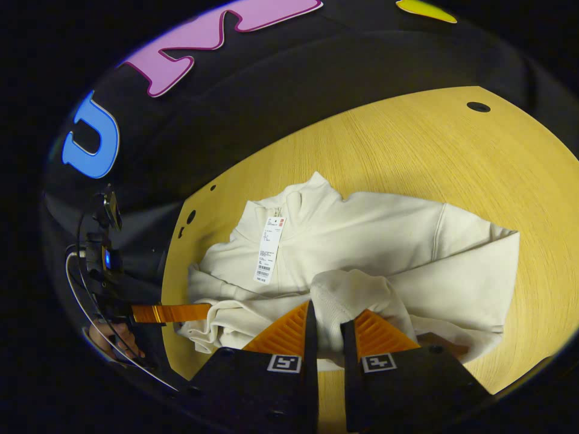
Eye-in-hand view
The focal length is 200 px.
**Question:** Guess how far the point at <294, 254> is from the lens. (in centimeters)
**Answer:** Approx. 27.6 cm

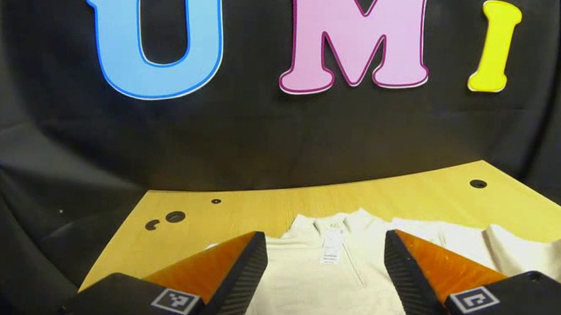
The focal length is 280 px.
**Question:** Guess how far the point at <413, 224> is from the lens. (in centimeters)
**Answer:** Approx. 51.7 cm

